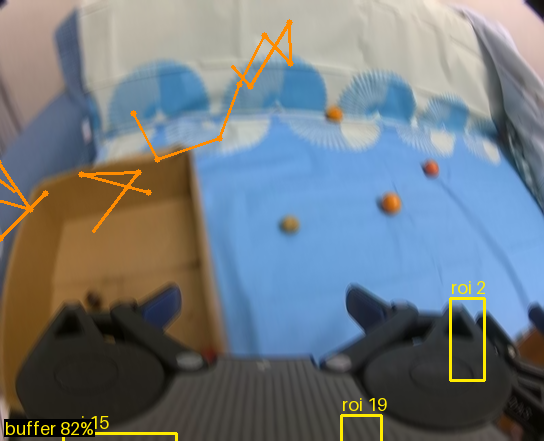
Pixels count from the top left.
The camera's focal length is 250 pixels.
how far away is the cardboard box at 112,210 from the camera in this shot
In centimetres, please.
The range from the camera to the cardboard box at 112,210 is 37.3 cm.
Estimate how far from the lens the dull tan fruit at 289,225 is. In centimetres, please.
The distance from the camera to the dull tan fruit at 289,225 is 39.2 cm.
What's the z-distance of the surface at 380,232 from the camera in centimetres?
Seen from the camera, the surface at 380,232 lies at a depth of 40.6 cm.
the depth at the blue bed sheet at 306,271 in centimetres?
The distance between the lens and the blue bed sheet at 306,271 is 36.2 cm.
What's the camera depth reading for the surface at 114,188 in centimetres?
The camera's distance to the surface at 114,188 comes out to 34.1 cm.
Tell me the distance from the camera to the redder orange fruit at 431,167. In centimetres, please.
The camera sees the redder orange fruit at 431,167 at a depth of 49.1 cm.
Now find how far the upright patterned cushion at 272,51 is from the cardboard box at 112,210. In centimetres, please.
The distance separating the cardboard box at 112,210 and the upright patterned cushion at 272,51 is roughly 47.6 cm.
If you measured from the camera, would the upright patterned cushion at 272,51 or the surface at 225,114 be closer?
In the depth comparison of the upright patterned cushion at 272,51 and the surface at 225,114, the closer one is the upright patterned cushion at 272,51.
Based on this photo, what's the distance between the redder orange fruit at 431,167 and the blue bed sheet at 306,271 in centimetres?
Going straight from the redder orange fruit at 431,167 to the blue bed sheet at 306,271 covers 41.0 cm.
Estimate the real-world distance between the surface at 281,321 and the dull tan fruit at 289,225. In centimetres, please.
Between the surface at 281,321 and the dull tan fruit at 289,225, the distance is 15.0 cm.
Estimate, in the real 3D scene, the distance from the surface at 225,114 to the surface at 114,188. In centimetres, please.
The Euclidean distance from the surface at 225,114 to the surface at 114,188 measures 34.0 cm.
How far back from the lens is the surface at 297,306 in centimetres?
The depth of the surface at 297,306 is 33.0 cm.
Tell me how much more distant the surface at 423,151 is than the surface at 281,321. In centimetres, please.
The depth gap between the surface at 281,321 and the farther surface at 423,151 is 24.2 cm.
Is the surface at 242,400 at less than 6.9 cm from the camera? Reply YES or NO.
YES
